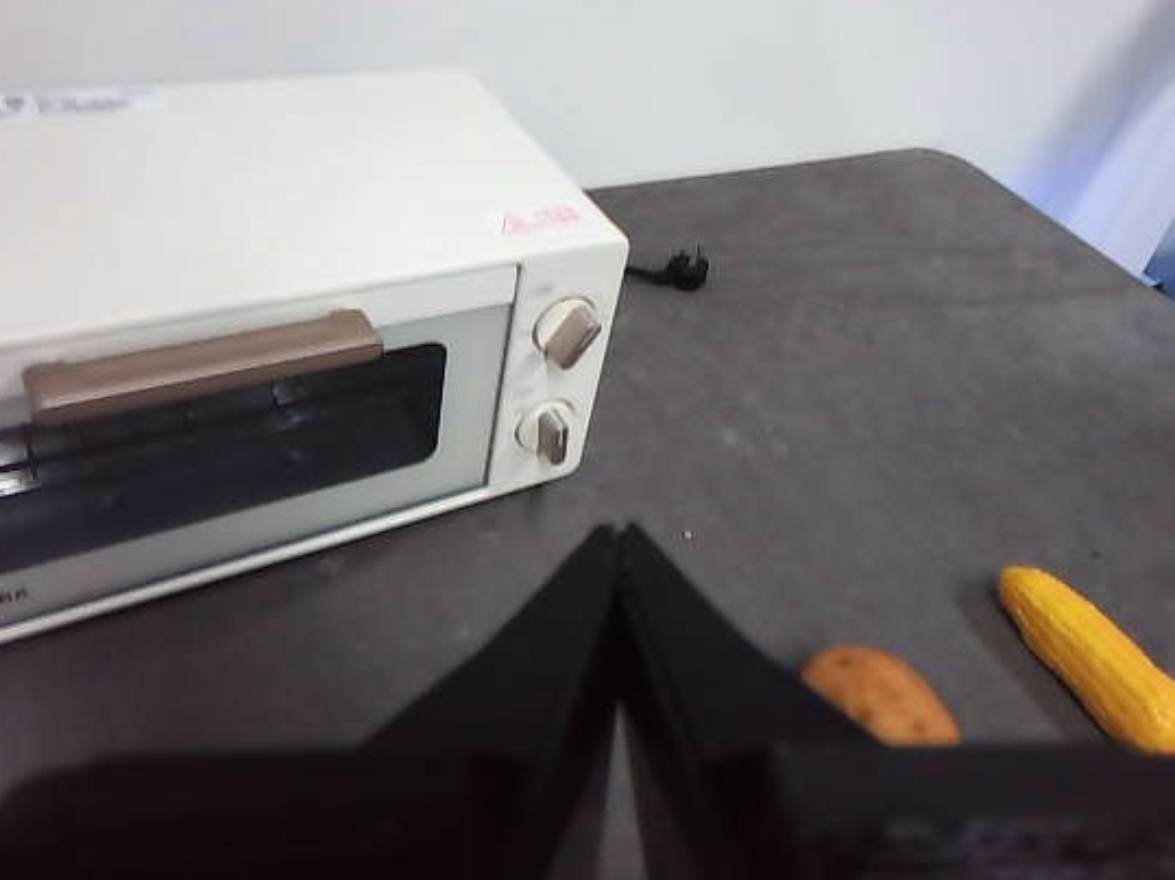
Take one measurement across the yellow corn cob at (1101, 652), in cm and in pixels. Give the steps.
True size ≈ 4.4 cm
Opposite edges: (1068, 687), (1121, 632)
Size in pixels = sqrt((1121 - 1068)^2 + (687 - 632)^2) = 76 px
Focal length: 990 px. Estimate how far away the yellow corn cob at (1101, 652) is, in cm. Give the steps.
Distance = focal length * true size / size in pixels = 990 * 4.4 / 76 = 57.3 cm
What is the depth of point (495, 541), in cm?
60.4
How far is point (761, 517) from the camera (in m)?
0.66
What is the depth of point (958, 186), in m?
1.11
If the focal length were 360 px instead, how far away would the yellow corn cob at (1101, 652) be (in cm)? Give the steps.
Distance = focal length * true size / size in pixels = 360 * 4.4 / 76 = 20.8 cm
